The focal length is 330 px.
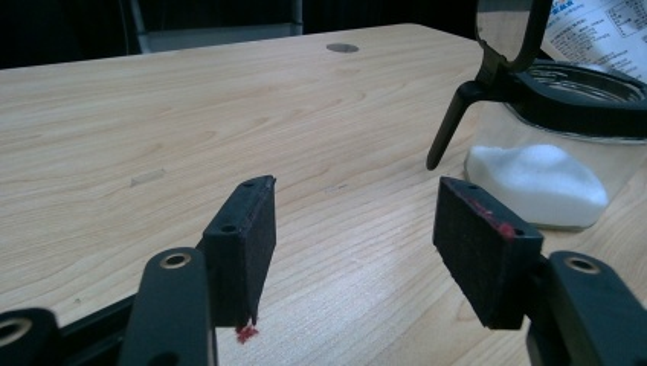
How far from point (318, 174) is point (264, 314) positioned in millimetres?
111

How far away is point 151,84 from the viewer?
344 mm

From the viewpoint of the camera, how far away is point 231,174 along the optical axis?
230 mm

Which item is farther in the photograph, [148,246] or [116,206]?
[116,206]

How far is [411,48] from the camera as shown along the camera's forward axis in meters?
0.52

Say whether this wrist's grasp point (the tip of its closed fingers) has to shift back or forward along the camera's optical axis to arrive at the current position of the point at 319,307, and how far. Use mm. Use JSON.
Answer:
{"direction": "forward", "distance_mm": 40}

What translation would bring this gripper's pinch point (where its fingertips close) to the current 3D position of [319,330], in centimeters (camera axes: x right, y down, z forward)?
(-1.1, 5.7, 3.1)

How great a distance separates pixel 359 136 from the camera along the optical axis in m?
0.28

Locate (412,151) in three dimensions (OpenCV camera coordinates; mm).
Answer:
(72, -26, 269)

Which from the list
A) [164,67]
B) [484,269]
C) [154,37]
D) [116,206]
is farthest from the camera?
[154,37]

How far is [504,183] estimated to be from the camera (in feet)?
0.63

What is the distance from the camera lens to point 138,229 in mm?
184

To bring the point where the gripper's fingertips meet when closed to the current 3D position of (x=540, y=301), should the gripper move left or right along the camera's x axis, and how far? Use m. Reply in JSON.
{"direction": "right", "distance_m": 0.033}

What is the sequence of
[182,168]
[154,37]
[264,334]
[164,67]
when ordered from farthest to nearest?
[154,37] > [164,67] > [182,168] > [264,334]

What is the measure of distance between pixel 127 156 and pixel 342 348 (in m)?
0.20

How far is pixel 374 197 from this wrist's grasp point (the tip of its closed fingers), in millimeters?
108

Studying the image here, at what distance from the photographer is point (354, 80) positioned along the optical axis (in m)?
0.39

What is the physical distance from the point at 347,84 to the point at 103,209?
0.27 metres

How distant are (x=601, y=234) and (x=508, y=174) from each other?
7.4cm

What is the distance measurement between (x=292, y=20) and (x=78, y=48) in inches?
36.86

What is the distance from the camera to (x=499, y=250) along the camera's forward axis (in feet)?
0.23

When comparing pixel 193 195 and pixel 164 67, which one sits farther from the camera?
pixel 164 67

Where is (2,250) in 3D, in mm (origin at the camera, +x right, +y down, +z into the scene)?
(-164, 34, 168)

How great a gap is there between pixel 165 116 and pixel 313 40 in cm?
30.6

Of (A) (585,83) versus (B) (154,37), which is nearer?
(A) (585,83)

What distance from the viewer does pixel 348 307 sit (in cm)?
15.4

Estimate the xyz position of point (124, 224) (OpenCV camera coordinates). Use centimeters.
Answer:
(-11.3, 2.4, 18.6)
